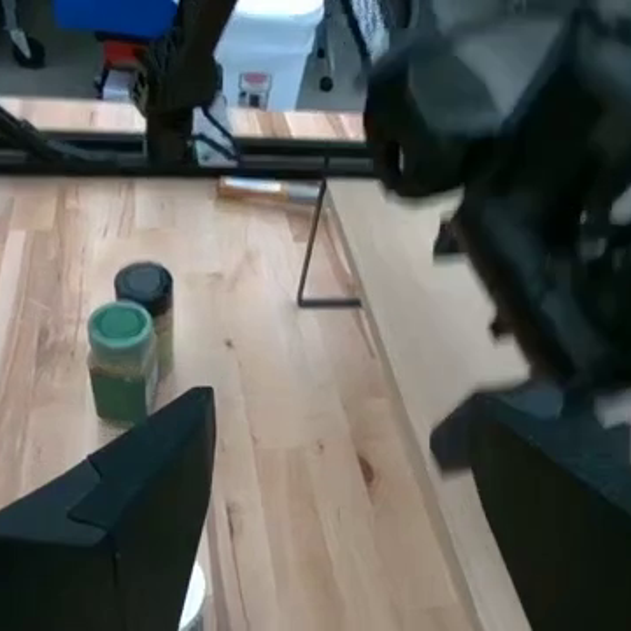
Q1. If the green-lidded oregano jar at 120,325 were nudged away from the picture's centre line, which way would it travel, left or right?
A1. left

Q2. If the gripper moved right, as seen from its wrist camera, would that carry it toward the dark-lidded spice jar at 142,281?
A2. no

